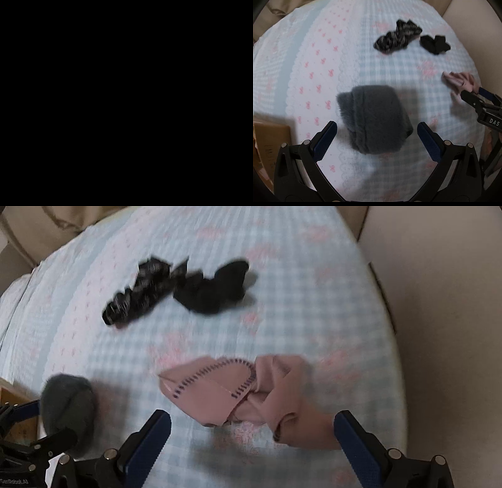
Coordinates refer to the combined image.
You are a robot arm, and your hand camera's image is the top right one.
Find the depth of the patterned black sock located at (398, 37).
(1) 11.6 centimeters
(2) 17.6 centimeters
2
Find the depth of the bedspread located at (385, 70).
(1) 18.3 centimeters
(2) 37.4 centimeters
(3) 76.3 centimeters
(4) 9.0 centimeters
1
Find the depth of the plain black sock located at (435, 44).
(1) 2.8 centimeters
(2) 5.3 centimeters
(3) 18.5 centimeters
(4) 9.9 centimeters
3
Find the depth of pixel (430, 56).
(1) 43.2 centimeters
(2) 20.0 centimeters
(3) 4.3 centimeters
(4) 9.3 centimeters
2
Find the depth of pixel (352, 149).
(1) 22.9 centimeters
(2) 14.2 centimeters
2
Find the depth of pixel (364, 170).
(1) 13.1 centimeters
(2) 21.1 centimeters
1
